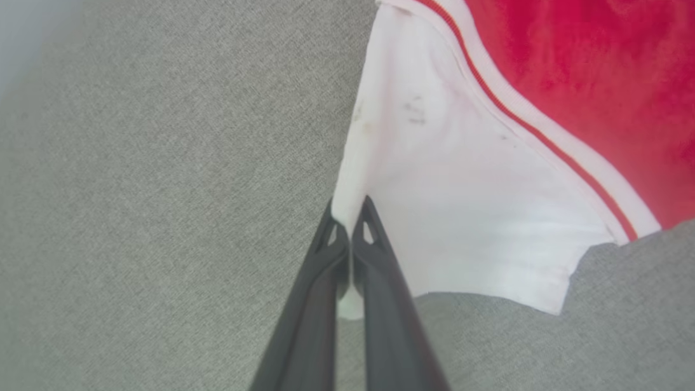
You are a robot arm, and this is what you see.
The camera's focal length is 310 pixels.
Tell me how much more distant the point at column 74, row 67 is than the point at column 311, row 180.
4.3 cm
Is the point at column 601, row 56 further away from the camera than the point at column 275, row 53?
No
Which is closer to where the photo was taken from, the point at column 35, row 68 or the point at column 624, row 201?
The point at column 624, row 201
